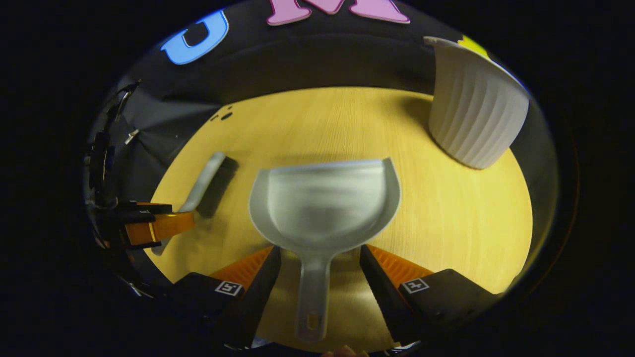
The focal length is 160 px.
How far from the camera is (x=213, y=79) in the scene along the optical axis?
1.190ft

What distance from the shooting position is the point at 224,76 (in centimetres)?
35.7
